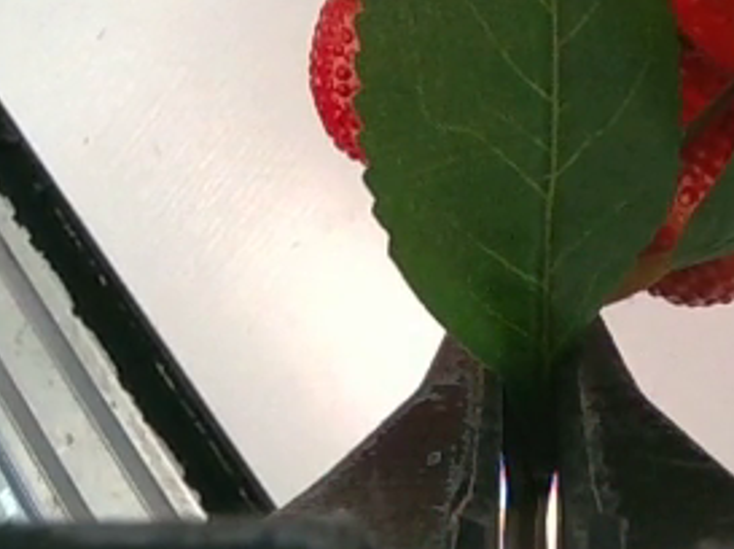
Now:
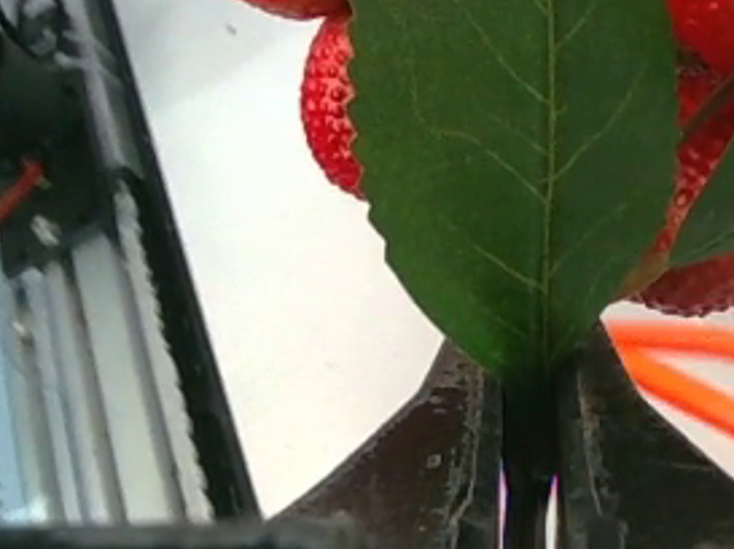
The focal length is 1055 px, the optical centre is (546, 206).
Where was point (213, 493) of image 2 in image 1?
[26, 218]
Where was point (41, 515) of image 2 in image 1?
out of view
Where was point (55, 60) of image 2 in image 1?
out of view
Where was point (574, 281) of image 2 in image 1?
moved
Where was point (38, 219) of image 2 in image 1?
out of view
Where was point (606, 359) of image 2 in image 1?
on the gripper
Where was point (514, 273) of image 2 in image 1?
moved
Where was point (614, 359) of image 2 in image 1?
on the gripper
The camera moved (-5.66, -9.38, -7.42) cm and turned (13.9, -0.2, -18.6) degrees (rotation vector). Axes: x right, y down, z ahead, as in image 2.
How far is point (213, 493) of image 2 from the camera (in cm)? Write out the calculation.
Same point in image 1: (26, 218)
Lens distortion: small
Corrected for the turn = (26, 218) rotated by (-13.9, 0.2, 18.6) degrees = (6, 304)
Parallax in x = 6 - 213 = -207 px
Pixels from centre = 6 - 546 = -540 px
Depth = (focal length * move right - pixels from centre * move ahead) / parallax = (1055 * (-5.66) - (-540) * (-7.42)) / (-207) = (-5971.3 - 4006.8) / (-207) = -9978.1 / (-207) = 48.2 cm
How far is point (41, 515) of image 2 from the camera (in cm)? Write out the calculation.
Same point in image 1: out of view, so can't triangulate
Estimated depth ≈ 49.5 cm
